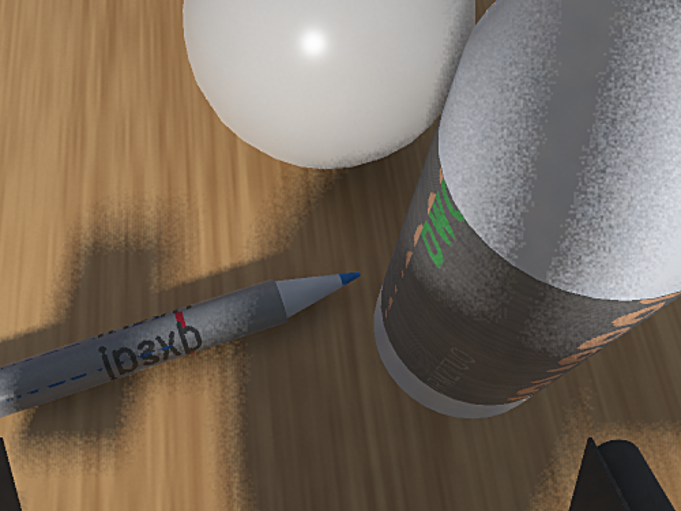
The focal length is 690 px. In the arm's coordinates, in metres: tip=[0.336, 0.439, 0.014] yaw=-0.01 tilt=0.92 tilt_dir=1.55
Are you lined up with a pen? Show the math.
Pen: at (124, 350)
Spot straight below the gripper: (294, 492)
Gap right in the picture ~ -0.037 m
Gap up in the picture ~ 0.029 m
Picture right, in the arm's axes = (cos(yaw), sin(yaw)) = (cos(-0.01), sin(-0.01)) = (1.000, -0.010)
Picture up, in the arm's axes = (-sin(yaw), cos(yaw)) = (0.010, 1.000)
Move = gap right * picture right + gap up * picture up = -0.037 * (1.000, -0.010) + 0.029 * (0.010, 1.000) = (-0.037, 0.029) m
Goal = tip + move = (0.336, 0.439) + (-0.037, 0.029) = (0.299, 0.468) m
Length of the move = sqrt((-0.037)**2 + 0.029**2) = 0.047 m
Lined up (within 0.02 m)? 0.047 >= 0.02, so no
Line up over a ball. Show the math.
Ball: at (328, 29)
Spot straight below the gripper: (294, 492)
Gap right in the picture ~ 0.006 m
Gap up in the picture ~ 0.078 m
Picture right, in the arm's axes = (cos(yaw), sin(yaw)) = (cos(-0.01), sin(-0.01)) = (1.000, -0.010)
Picture up, in the arm's axes = (-sin(yaw), cos(yaw)) = (0.010, 1.000)
Move = gap right * picture right + gap up * picture up = 0.006 * (1.000, -0.010) + 0.078 * (0.010, 1.000) = (0.007, 0.078) m
Goal = tip + move = (0.336, 0.439) + (0.007, 0.078) = (0.343, 0.517) m
Length of the move = sqrt(0.007**2 + 0.078**2) = 0.078 m
Lined up to begin with (within 0.02 m)? 0.078 >= 0.02, so no
